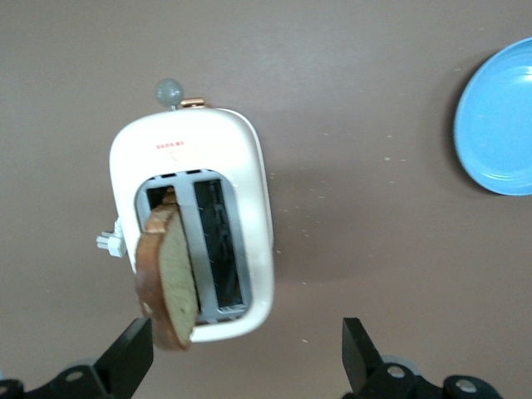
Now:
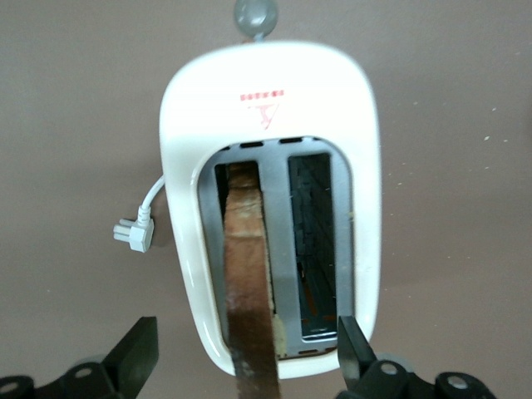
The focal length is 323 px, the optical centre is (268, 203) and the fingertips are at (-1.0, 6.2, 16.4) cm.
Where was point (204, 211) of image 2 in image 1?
[141, 220]
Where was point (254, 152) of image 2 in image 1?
[171, 180]
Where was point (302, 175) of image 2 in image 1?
[207, 194]
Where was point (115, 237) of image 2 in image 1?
[98, 246]
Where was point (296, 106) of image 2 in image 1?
[192, 150]
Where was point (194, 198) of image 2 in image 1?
[134, 212]
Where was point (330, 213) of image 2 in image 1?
[226, 219]
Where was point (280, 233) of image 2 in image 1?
[193, 233]
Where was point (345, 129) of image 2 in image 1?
[226, 163]
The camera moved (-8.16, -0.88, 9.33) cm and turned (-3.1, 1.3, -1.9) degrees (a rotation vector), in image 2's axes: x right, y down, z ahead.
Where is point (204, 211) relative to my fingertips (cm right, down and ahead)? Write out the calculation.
Same point in image 1: (141, 220)
Lens distortion: small
With the camera's turn undone = (141, 220) rotated by (3.1, -1.3, 1.9) degrees = (132, 198)
Disparity in x = 132 - 204 = -72 px
Pixels from centre = 132 - 268 = -136 px
Depth = (focal length * move right - pixels from centre * move ahead) / disparity = (323 * (-8.16) - (-136) * 9.33) / (-72) = (-2635.68 - (-1268.88)) / (-72) = -1366.8 / (-72) = 19.0 cm
Right of the camera = (x - centre x) * depth / focal length = (204 - 268) * 19.0 / 323 = -3.8 cm
Down from the camera = (y - centre y) * depth / focal length = (211 - 203) * 19.0 / 323 = 0.5 cm
Offset = (right, down, depth) - fingertips = (-3.8, 0.5, 19.0) - (-1.0, 6.2, 16.4) = (-2.8, -5.7, 2.6) cm
If I closed now, would that point be between the fingertips? no
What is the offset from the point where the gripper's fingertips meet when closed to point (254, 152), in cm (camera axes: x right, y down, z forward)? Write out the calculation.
Same point in image 1: (171, 180)
Lens distortion: small
With the camera's turn undone = (171, 180) rotated by (3.1, -1.3, 1.9) degrees = (164, 159)
Disparity in x = 164 - 254 = -90 px
Pixels from centre = 164 - 268 = -104 px
Depth = (focal length * move right - pixels from centre * move ahead) / disparity = (323 * (-8.16) - (-104) * 9.33) / (-90) = (-2635.68 - (-970.32)) / (-90) = -1665.36 / (-90) = 18.5 cm
Right of the camera = (x - centre x) * depth / focal length = (254 - 268) * 18.5 / 323 = -0.8 cm
Down from the camera = (y - centre y) * depth / focal length = (152 - 203) * 18.5 / 323 = -2.9 cm
Offset = (right, down, depth) - fingertips = (-0.8, -2.9, 18.5) - (-1.0, 6.2, 16.4) = (0.2, -9.1, 2.1) cm
If I closed now, would that point be between the fingertips? no
